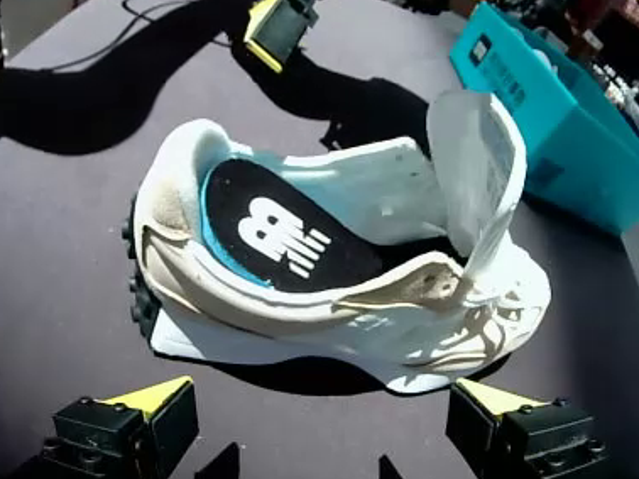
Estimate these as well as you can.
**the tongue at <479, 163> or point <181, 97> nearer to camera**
The tongue at <479, 163> is nearer the lens.

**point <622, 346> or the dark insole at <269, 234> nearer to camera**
The dark insole at <269, 234> is nearer the lens.

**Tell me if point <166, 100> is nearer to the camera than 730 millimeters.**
Yes

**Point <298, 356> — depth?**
Its depth is about 18.9 centimeters.

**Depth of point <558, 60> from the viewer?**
It's roughly 55.4 centimeters from the lens.

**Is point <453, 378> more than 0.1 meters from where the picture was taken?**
Yes

